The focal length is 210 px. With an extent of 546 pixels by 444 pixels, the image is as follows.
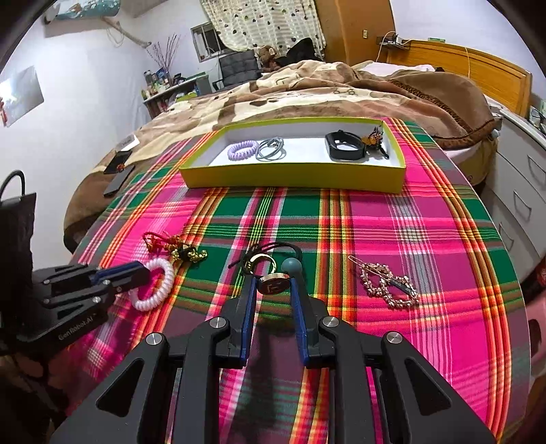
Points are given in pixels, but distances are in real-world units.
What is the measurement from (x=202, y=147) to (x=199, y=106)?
980 mm

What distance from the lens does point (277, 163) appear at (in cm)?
21.3

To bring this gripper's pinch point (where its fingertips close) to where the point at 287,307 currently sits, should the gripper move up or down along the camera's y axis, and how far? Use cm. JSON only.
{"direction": "down", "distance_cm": 1.8}

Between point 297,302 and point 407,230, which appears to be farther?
point 407,230

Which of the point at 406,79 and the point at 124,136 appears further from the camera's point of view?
the point at 124,136

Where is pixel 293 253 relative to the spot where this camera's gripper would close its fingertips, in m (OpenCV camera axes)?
(0.017, -0.017, 0.042)

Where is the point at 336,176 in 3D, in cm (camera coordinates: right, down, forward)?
(6.7, -5.4, 20.4)

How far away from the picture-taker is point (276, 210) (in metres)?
0.21

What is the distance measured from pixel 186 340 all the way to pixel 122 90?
100.89 inches

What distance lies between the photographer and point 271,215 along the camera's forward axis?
208 millimetres

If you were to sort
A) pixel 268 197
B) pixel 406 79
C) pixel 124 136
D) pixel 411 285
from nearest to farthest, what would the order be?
1. pixel 411 285
2. pixel 268 197
3. pixel 406 79
4. pixel 124 136

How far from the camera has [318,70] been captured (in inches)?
39.51

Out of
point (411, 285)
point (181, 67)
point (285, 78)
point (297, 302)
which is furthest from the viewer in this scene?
point (181, 67)

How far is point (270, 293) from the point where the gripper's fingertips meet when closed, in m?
0.005

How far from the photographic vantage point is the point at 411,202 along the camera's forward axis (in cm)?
18.2

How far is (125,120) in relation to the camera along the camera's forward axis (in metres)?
1.57

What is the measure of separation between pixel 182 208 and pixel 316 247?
0.580 feet

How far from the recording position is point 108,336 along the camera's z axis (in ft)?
0.45

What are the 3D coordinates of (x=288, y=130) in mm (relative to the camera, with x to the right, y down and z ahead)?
(29, -166, 326)

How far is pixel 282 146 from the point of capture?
293 mm

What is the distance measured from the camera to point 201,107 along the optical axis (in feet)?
3.05

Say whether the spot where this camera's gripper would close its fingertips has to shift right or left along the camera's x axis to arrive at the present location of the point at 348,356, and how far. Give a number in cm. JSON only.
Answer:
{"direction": "right", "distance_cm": 2.4}

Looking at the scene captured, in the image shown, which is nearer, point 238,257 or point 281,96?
point 238,257

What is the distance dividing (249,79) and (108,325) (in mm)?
2513

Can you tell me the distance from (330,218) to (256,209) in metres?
0.08

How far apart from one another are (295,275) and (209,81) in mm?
2813

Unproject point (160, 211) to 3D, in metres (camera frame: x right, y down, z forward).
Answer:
(-0.153, -0.025, 0.260)
